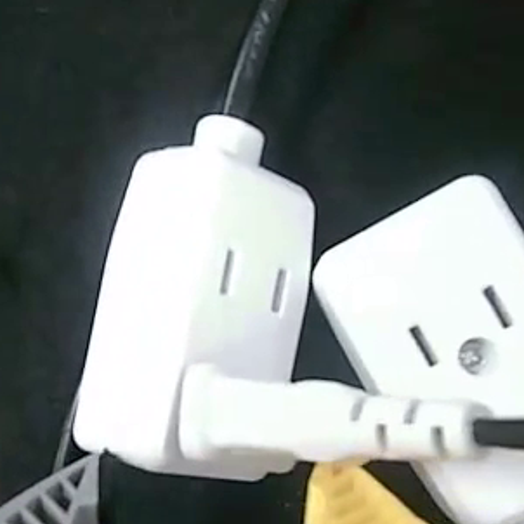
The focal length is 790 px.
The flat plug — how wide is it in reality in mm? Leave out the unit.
11
